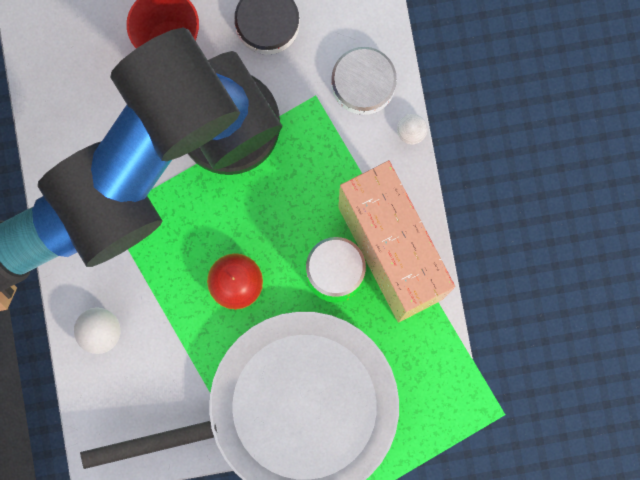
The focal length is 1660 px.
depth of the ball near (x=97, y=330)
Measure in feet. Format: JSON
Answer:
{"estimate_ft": 6.9}
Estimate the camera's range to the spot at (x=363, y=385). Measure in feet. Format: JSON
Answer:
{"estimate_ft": 7.0}
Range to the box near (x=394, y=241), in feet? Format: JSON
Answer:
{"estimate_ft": 6.4}
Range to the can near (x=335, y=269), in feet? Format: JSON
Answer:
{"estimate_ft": 6.7}
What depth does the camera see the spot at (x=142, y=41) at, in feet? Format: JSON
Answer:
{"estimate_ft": 7.1}
